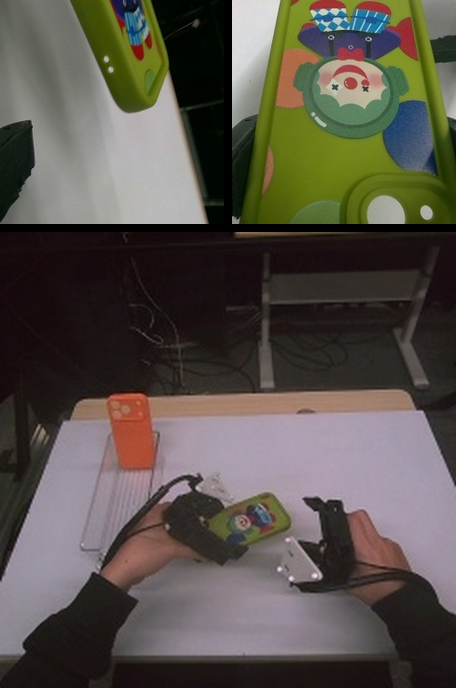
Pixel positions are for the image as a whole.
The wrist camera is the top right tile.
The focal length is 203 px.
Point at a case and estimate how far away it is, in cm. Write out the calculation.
Location: (346, 140)
Opposite edges: (259, 112), (445, 112)
Span in the image = 445 - 259 = 186 px
Actual span ~ 7.0 cm
Distance from the camera = focal length * actual span / span in the image = 203 * 7.0 / 186 = 7.6 cm
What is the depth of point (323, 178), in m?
0.068
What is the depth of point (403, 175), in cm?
6.7
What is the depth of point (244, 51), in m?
0.188
